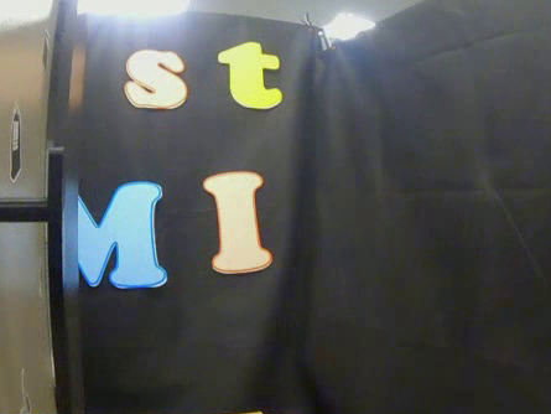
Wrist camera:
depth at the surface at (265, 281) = 1050 mm
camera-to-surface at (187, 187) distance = 1016 mm
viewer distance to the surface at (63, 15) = 394 mm
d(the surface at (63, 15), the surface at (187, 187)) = 663 mm
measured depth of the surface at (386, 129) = 1016 mm
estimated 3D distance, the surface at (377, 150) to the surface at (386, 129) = 70 mm
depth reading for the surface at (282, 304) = 1060 mm
